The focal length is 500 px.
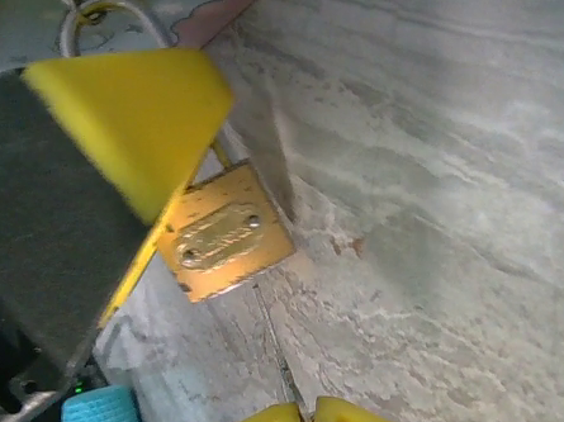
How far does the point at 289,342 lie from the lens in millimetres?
138

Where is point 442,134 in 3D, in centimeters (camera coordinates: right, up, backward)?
(2.8, 1.3, -8.7)

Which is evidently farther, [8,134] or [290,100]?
[290,100]

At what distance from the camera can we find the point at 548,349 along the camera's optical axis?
7.3cm

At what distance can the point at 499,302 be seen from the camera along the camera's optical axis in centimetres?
7.9

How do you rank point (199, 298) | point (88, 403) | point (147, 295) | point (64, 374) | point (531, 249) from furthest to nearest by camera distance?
point (88, 403), point (147, 295), point (199, 298), point (64, 374), point (531, 249)

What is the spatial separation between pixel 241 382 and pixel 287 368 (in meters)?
0.03

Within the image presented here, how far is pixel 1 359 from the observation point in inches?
4.11

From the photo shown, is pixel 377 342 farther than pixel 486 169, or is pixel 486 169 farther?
pixel 377 342

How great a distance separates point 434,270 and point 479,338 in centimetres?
1.5

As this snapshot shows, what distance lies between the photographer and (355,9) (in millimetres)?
103

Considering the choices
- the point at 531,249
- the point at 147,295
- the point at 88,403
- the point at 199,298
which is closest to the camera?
the point at 531,249

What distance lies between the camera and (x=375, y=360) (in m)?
0.11

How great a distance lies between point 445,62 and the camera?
0.09 m

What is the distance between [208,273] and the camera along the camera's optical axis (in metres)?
0.12

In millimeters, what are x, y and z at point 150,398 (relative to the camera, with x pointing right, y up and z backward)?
(-74, -105, -273)

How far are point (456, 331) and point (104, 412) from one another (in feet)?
0.83

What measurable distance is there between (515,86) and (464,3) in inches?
0.68

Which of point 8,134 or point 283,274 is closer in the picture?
point 8,134

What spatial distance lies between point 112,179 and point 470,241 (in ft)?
0.21

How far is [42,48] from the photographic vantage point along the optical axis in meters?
0.14

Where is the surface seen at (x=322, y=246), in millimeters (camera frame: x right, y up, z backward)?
(10, -9, -121)

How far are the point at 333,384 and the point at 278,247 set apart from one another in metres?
0.04
